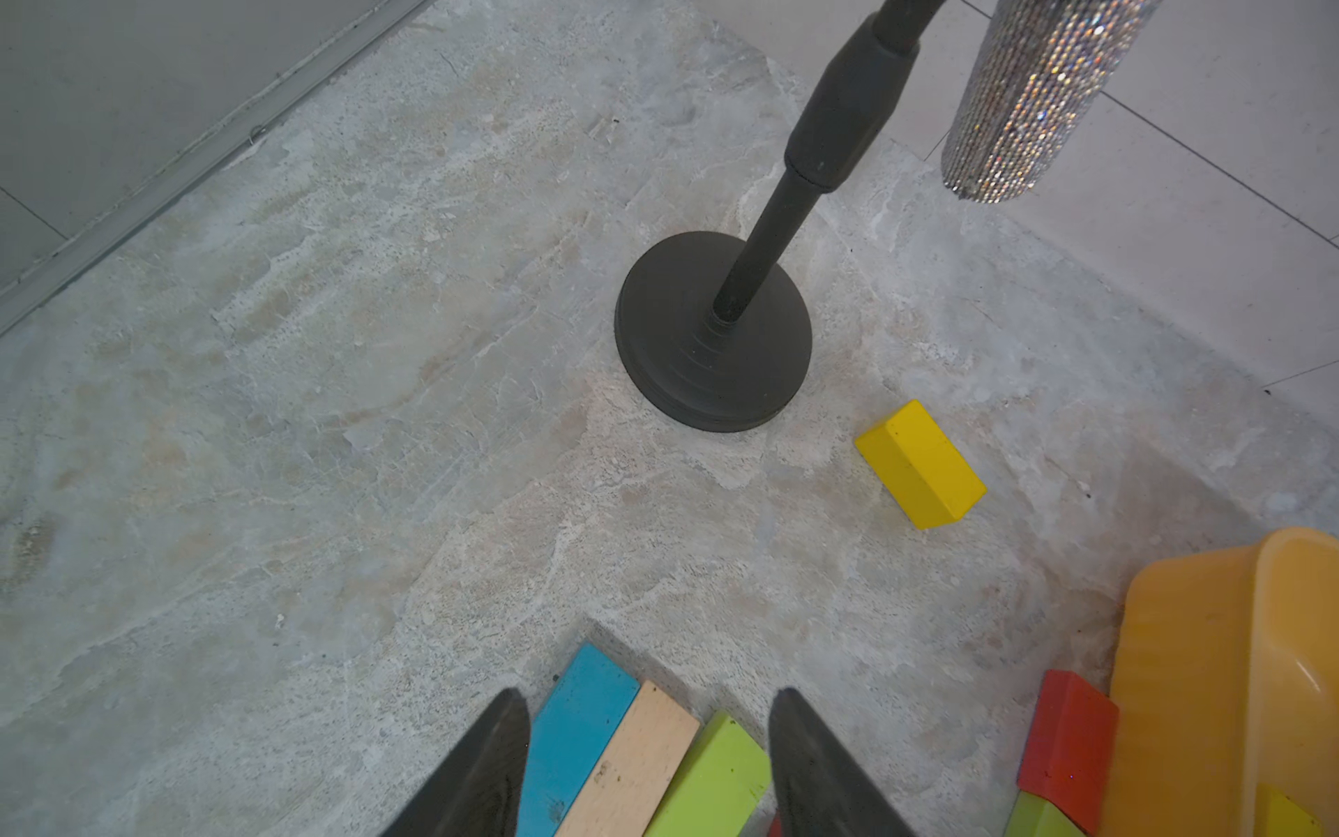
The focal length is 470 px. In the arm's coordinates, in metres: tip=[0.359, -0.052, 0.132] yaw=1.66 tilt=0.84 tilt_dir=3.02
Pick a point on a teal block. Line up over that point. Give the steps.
Teal block: at (593, 695)
Where the gripper would land: (594, 659)
Gap right in the picture ≈ 0.000 m
Gap up in the picture ≈ -0.013 m
Picture right, in the arm's axes = (cos(yaw), sin(yaw)) = (cos(1.66), sin(1.66)) = (-0.089, 0.996)
Picture up, in the arm's axes = (-sin(yaw), cos(yaw)) = (-0.996, -0.089)
Move = gap right × picture right + gap up × picture up = 0.000 × (-0.089, 0.996) + (-0.013) × (-0.996, -0.089) = (0.013, 0.001) m
New position = tip + move = (0.359, -0.052) + (0.013, 0.001) = (0.372, -0.051) m
Distance to move = √(0.013² + 0.001²) = 0.013 m
Already lined up (within 0.02 m)? 0.013 < 0.02, so yes
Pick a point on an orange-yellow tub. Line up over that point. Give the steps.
Orange-yellow tub: at (1197, 635)
Where the gripper would land: (594, 659)
Gap right in the picture ≈ 0.280 m
Gap up in the picture ≈ 0.007 m
Picture right, in the arm's axes = (cos(yaw), sin(yaw)) = (cos(1.66), sin(1.66)) = (-0.089, 0.996)
Picture up, in the arm's axes = (-sin(yaw), cos(yaw)) = (-0.996, -0.089)
Move = gap right × picture right + gap up × picture up = 0.280 × (-0.089, 0.996) + 0.007 × (-0.996, -0.089) = (-0.032, 0.278) m
New position = tip + move = (0.359, -0.052) + (-0.032, 0.278) = (0.327, 0.226) m
Distance to move = √((-0.032)² + 0.278²) = 0.280 m
Already lined up (within 0.02 m)? 0.280 ≥ 0.02, so no
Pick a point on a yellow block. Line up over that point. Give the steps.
Yellow block: at (909, 451)
Where the gripper would land: (594, 659)
Gap right in the picture ≈ 0.152 m
Gap up in the picture ≈ 0.088 m
Picture right, in the arm's axes = (cos(yaw), sin(yaw)) = (cos(1.66), sin(1.66)) = (-0.089, 0.996)
Picture up, in the arm's axes = (-sin(yaw), cos(yaw)) = (-0.996, -0.089)
Move = gap right × picture right + gap up × picture up = 0.152 × (-0.089, 0.996) + 0.088 × (-0.996, -0.089) = (-0.101, 0.144) m
New position = tip + move = (0.359, -0.052) + (-0.101, 0.144) = (0.258, 0.092) m
Distance to move = √((-0.101)² + 0.144²) = 0.176 m
Already lined up (within 0.02 m)? 0.176 ≥ 0.02, so no
